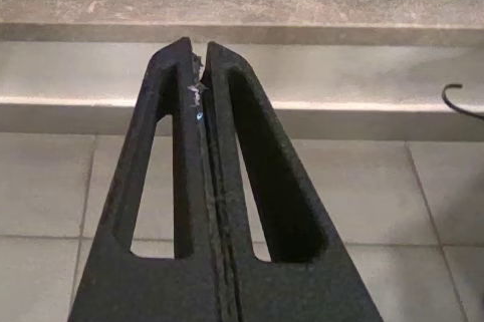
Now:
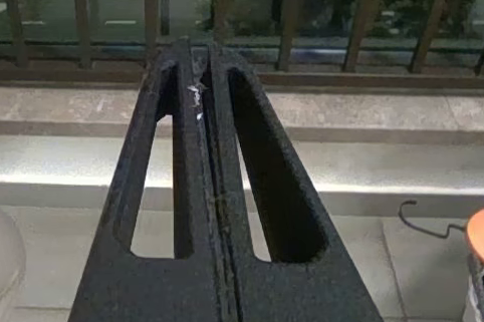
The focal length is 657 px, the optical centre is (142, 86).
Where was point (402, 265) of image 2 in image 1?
[434, 191]
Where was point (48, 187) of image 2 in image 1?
[34, 108]
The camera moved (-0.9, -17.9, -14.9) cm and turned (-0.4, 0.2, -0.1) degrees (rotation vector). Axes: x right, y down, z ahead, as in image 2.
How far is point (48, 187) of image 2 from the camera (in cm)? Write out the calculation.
Match in image 1: (34, 108)
Lens distortion: small
With the camera's turn undone = (34, 108) rotated by (0.4, -0.2, 0.1) degrees = (32, 103)
Shift in y = 103 - 187 = -84 px
Pixels from centre = 103 - 86 = 17 px
Depth = (focal length * move down - pixels from centre * move ahead) / shift = (657 * (-17.9) - 17 * (-14.9)) / (-84) = (-11760.3 - (-253.3)) / (-84) = -11507 / (-84) = 137.0 cm
